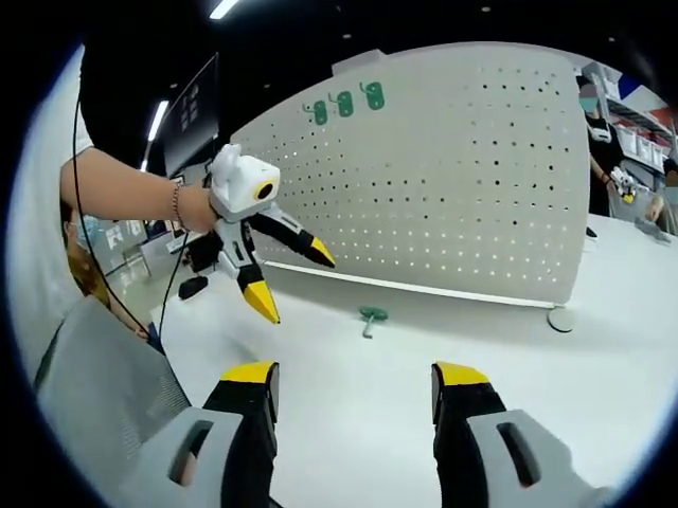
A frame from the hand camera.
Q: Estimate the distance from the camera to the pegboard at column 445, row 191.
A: 0.274 metres.
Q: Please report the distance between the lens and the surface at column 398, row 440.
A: 0.148 metres.
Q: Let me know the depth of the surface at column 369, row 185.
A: 0.333 metres.
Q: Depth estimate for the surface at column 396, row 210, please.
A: 0.327 metres.
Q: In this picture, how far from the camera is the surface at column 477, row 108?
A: 0.199 metres.
